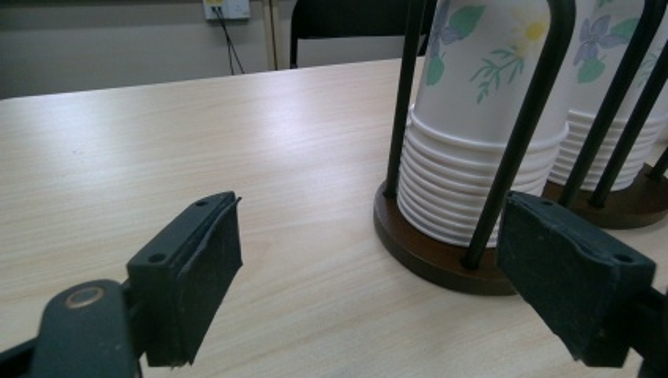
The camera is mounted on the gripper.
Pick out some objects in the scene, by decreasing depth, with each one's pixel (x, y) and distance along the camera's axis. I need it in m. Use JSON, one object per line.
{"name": "brown wooden cup holder", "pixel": [643, 203], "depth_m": 0.202}
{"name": "white floral paper cup", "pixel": [604, 38], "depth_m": 0.177}
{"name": "brown wooden cup holder", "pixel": [440, 263], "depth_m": 0.160}
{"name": "white floral paper cup", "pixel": [481, 62], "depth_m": 0.130}

